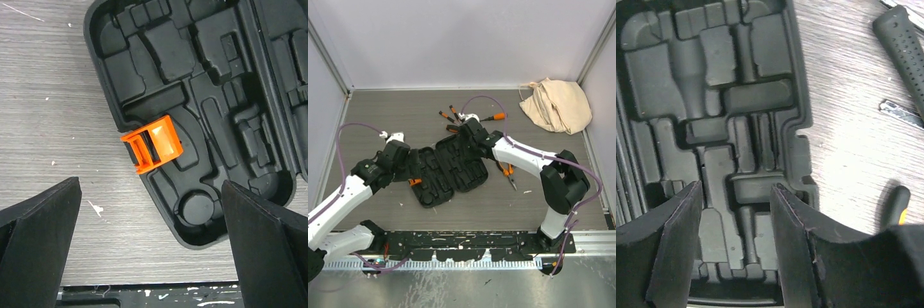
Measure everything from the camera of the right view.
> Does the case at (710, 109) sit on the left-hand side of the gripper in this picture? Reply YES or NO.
YES
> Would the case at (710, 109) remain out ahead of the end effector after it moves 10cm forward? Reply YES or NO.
NO
